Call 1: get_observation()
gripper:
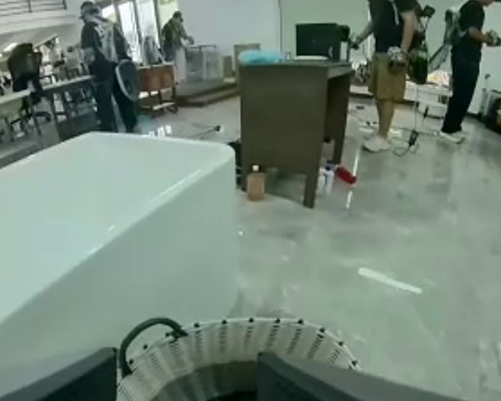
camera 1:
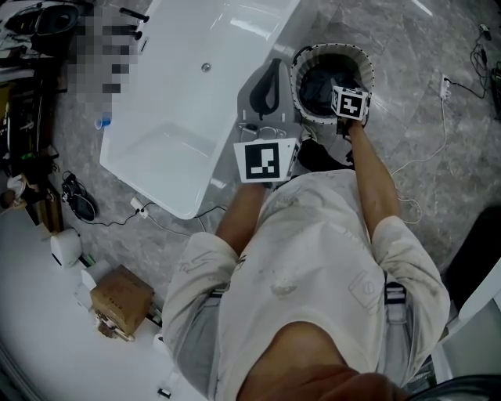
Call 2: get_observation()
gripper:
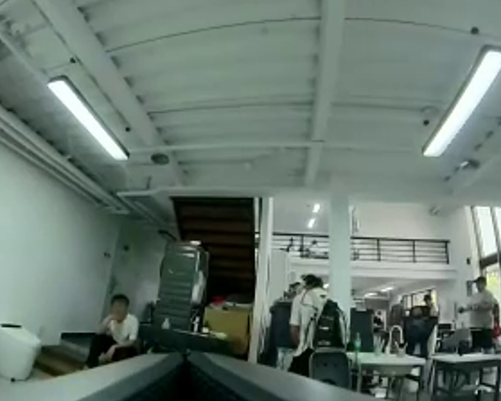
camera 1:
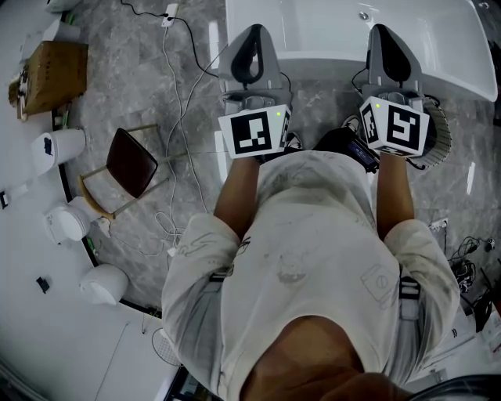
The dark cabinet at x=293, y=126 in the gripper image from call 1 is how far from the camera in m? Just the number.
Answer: 1.41
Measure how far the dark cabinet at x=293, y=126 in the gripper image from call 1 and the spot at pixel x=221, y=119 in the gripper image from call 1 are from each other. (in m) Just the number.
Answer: 2.20
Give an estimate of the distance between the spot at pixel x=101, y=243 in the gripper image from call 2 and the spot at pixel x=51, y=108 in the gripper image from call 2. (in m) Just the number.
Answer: 2.48
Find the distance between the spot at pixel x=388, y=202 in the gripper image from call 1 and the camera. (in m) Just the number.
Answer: 1.74
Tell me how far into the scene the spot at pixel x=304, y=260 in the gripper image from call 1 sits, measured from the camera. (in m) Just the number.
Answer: 1.27
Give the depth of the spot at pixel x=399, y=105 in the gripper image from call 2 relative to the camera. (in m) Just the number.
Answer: 2.25
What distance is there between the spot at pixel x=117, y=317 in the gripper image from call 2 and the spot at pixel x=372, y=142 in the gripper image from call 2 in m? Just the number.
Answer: 3.35
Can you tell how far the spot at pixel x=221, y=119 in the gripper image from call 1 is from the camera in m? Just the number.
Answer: 3.44
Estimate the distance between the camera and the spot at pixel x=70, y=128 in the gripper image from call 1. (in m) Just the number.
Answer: 2.79
